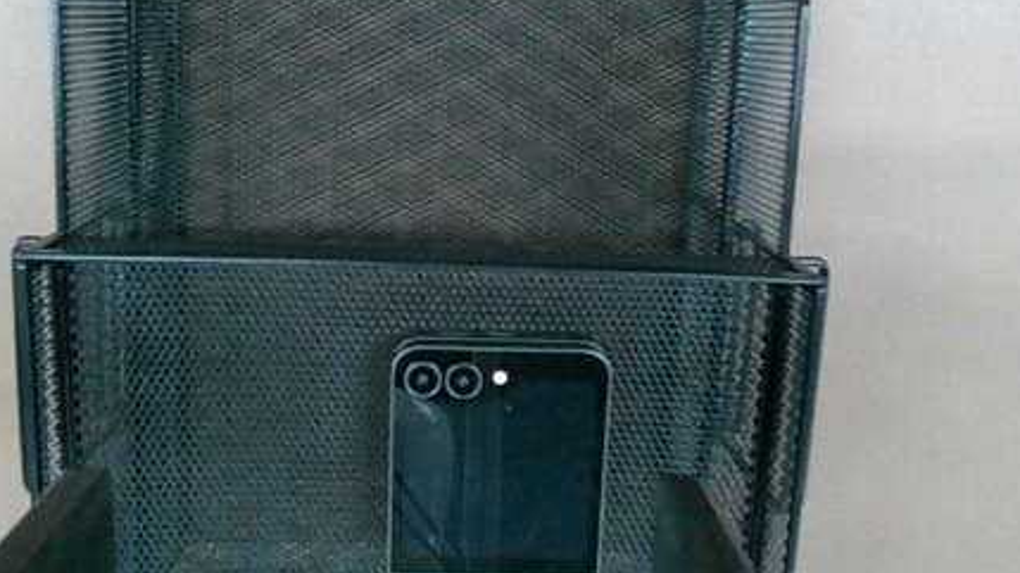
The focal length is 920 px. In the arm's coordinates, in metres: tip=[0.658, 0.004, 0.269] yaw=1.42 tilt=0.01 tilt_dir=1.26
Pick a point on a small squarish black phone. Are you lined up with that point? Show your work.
Small squarish black phone: pixel (500, 460)
Going straight down, the gripper lands at: (410, 295)
Offset right in the picture ≈ 0.028 m
Offset up in the picture ≈ -0.053 m
Picture right, in the arm's axes = (cos(yaw), sin(yaw)) = (cos(1.42), sin(1.42)) = (0.150, 0.989)
Picture up, in the arm's axes = (-sin(yaw), cos(yaw)) = (-0.989, 0.150)
Move = offset right × picture right + offset up × picture up = 0.028 × (0.150, 0.989) + (-0.053) × (-0.989, 0.150) = (0.057, 0.020) m
Goal = tip + move = (0.658, 0.004) + (0.057, 0.020) = (0.715, 0.024) m
Distance to move = √(0.057² + 0.020²) = 0.060 m
Lined up (within 0.02 m)? 0.060 ≥ 0.02, so no
